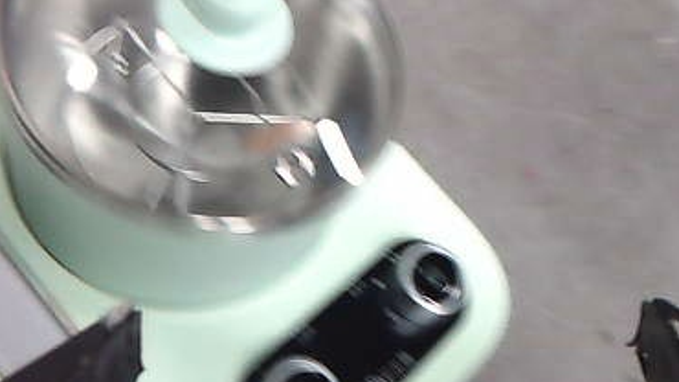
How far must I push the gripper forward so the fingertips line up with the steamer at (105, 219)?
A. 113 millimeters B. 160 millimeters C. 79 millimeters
B. 160 millimeters
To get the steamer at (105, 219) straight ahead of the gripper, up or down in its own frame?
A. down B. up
A. down
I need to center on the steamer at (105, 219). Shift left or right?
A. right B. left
B. left
